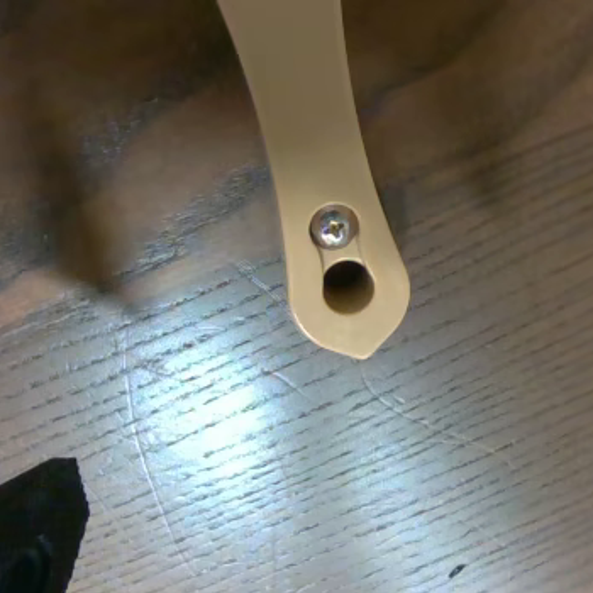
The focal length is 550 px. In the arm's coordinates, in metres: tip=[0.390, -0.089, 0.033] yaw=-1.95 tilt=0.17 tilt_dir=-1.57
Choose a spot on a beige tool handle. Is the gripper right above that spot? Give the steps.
Beige tool handle: pixel (349, 290)
Where the gripper would land: (314, 381)
Error right in the image ≈ 0.006 m
Error up in the image ≈ 0.028 m
Image right, in the arm's axes = (cos(yaw), sin(yaw)) = (cos(-1.95), sin(-1.95)) = (-0.370, -0.929)
Image up, in the arm's axes = (-sin(yaw), cos(yaw)) = (0.929, -0.370)
Move = error right × image right + error up × image up = 0.006 × (-0.370, -0.929) + 0.028 × (0.929, -0.370) = (0.024, -0.016) m
New position = tip + move = (0.390, -0.089) + (0.024, -0.016) = (0.414, -0.105) m
Distance to move = √(0.024² + (-0.016)²) = 0.029 m
Lined up (within 0.02 m)? 0.029 ≥ 0.02, so no
